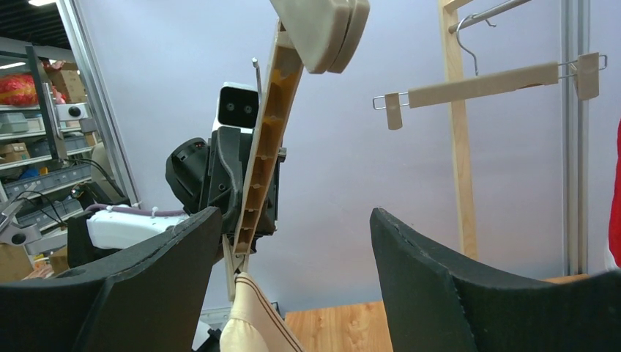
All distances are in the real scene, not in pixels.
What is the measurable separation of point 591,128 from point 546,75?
1.242 ft

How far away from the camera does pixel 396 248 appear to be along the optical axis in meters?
0.106

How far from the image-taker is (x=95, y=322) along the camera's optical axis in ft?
0.204

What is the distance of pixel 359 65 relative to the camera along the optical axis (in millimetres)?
674

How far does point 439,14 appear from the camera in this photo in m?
0.460

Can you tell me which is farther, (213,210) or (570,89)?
(570,89)

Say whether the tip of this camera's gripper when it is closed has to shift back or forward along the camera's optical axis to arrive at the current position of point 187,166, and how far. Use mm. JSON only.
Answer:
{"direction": "forward", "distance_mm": 215}

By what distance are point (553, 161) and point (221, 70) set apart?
0.763 meters

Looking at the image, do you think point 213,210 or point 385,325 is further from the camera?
point 385,325

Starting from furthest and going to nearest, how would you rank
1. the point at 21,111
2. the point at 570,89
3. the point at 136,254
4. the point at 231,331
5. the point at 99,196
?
the point at 21,111, the point at 99,196, the point at 570,89, the point at 231,331, the point at 136,254

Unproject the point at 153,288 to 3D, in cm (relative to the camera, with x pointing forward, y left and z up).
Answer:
(8.5, 4.2, -3.1)

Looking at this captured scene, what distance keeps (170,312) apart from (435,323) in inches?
2.99

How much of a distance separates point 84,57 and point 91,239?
46.6cm

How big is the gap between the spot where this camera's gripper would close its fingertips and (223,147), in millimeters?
158

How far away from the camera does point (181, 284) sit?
0.105 m

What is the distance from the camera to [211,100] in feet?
2.359

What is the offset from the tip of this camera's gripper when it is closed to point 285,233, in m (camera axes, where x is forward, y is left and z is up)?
(0.628, 0.047, -0.127)

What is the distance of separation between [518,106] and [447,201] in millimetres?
251

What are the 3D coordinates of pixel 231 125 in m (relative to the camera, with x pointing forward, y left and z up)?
(0.332, 0.080, 0.052)

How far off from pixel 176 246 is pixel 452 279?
0.261 ft

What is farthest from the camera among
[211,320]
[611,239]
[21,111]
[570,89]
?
[21,111]

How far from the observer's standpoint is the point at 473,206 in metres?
0.520

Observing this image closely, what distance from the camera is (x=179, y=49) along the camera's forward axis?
69.9 centimetres

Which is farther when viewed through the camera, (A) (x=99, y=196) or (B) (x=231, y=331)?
(A) (x=99, y=196)

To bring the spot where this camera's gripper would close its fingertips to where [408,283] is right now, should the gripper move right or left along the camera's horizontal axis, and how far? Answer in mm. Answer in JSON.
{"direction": "right", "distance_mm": 36}

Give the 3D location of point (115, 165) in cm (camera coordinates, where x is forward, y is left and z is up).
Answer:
(75.7, 46.6, 2.1)

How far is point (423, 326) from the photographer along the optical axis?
0.272 feet
